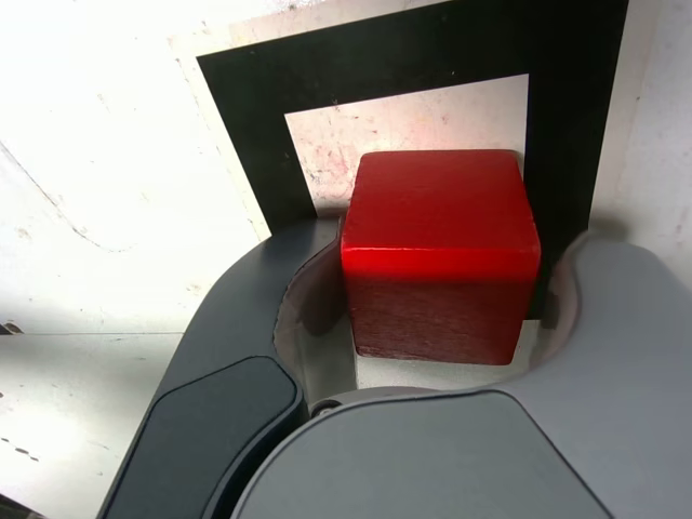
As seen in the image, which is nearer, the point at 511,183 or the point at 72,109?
the point at 511,183

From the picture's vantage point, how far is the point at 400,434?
57mm

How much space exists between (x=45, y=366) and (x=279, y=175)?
210 mm

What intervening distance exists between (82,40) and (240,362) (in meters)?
0.096

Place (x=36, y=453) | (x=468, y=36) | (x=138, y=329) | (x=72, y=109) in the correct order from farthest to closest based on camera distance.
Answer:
(x=36, y=453) > (x=138, y=329) > (x=72, y=109) > (x=468, y=36)

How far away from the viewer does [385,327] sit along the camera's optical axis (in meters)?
0.106

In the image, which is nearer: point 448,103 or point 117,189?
point 448,103

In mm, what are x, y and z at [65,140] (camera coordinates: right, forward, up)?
(-87, 131, 38)

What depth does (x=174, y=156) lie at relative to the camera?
5.07 inches

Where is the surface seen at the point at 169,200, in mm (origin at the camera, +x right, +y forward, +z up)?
(-58, 141, 20)

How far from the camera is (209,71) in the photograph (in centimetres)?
10.9

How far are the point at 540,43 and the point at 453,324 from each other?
66mm

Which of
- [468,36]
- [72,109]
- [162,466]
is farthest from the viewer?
[72,109]

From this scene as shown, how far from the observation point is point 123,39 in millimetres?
107

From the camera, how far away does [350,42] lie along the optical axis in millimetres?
99

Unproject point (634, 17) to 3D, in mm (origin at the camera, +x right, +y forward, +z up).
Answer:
(60, 87, 50)

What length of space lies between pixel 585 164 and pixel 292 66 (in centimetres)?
8.0

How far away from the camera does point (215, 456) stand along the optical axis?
6.1cm

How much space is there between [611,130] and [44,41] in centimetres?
14.7

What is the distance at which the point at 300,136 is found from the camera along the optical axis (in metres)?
0.117

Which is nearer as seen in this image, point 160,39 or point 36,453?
point 160,39

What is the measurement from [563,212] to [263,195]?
90 millimetres

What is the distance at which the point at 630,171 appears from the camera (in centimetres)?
10.9
